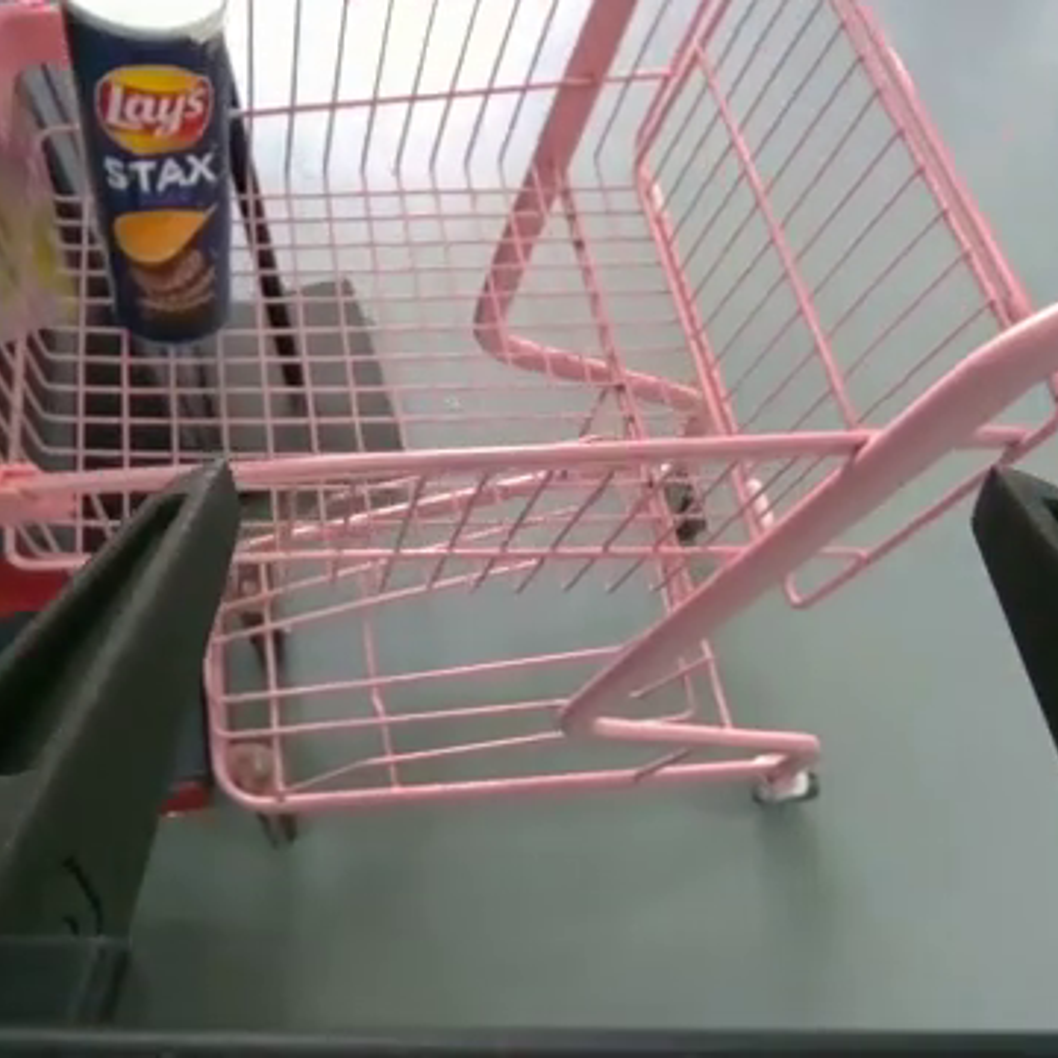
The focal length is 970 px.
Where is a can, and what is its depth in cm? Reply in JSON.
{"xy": [151, 60], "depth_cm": 40.3}
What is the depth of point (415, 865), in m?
1.03
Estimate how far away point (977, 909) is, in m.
1.07
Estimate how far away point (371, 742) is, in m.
1.06
